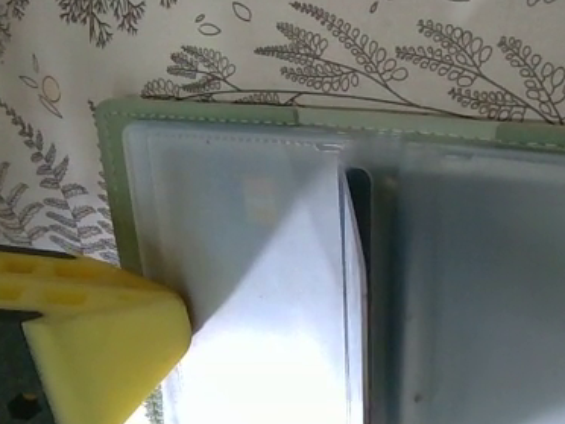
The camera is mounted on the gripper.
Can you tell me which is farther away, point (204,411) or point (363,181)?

point (204,411)

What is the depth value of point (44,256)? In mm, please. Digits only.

164

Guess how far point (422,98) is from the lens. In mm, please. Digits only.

114

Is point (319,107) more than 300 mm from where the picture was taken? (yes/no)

no

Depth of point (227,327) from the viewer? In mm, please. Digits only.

158

